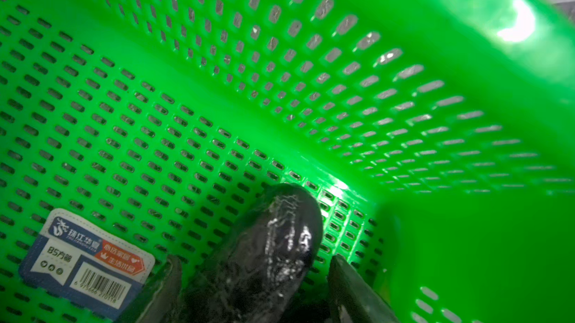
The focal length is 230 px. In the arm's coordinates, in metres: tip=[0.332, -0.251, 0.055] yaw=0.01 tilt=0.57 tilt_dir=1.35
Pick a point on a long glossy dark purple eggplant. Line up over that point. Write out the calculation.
Long glossy dark purple eggplant: pixel (245, 283)
Where the gripper would land: (255, 273)
Gap right in the picture ≈ -0.004 m
Gap up in the picture ≈ -0.003 m
Picture right, in the arm's axes = (cos(yaw), sin(yaw)) = (cos(0.01), sin(0.01)) = (1.000, 0.010)
Picture up, in the arm's axes = (-sin(yaw), cos(yaw)) = (-0.010, 1.000)
Move = gap right · picture right + gap up · picture up = -0.004 · (1.000, 0.010) + (-0.003) · (-0.010, 1.000) = (-0.004, -0.003) m
New position = tip + move = (0.332, -0.251) + (-0.004, -0.003) = (0.328, -0.254) m
Distance to move = √((-0.004)² + (-0.003)²) = 0.005 m
Already lined up (within 0.02 m)? 0.005 < 0.02, so yes
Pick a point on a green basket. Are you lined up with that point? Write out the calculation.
Green basket: pixel (140, 81)
Where the gripper would land: (255, 273)
Gap right in the picture ≈ -0.056 m
Gap up in the picture ≈ 0.083 m
Picture right, in the arm's axes = (cos(yaw), sin(yaw)) = (cos(0.01), sin(0.01)) = (1.000, 0.010)
Picture up, in the arm's axes = (-sin(yaw), cos(yaw)) = (-0.010, 1.000)
Move = gap right · picture right + gap up · picture up = -0.056 · (1.000, 0.010) + 0.083 · (-0.010, 1.000) = (-0.057, 0.082) m
New position = tip + move = (0.332, -0.251) + (-0.057, 0.082) = (0.275, -0.169) m
Distance to move = √((-0.057)² + 0.082²) = 0.100 m
Lined up (within 0.02 m)? 0.100 ≥ 0.02, so no
